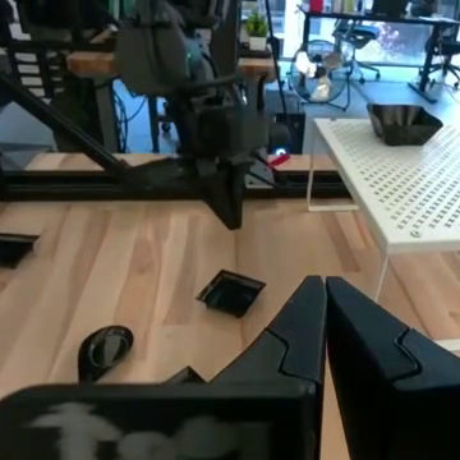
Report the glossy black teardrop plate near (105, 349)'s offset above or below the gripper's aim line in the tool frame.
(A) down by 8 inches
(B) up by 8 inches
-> A
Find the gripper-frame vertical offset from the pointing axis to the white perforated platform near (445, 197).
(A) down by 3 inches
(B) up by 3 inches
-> A
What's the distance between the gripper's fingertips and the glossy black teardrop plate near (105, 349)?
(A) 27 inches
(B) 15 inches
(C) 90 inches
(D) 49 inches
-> B
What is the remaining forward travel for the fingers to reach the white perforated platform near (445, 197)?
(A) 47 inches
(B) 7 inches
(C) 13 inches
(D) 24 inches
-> C
